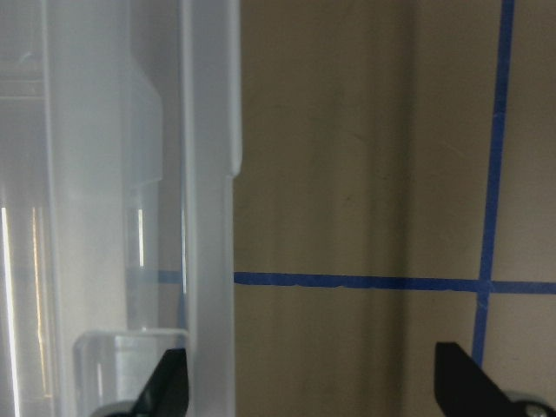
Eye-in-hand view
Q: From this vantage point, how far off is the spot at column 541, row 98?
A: About 0.310 m.
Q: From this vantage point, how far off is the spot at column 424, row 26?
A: About 0.303 m.
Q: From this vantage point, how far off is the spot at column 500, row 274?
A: About 0.323 m.
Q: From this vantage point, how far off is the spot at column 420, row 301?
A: About 0.323 m.
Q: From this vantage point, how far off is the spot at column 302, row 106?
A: About 0.307 m.
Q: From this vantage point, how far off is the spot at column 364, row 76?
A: About 0.306 m.
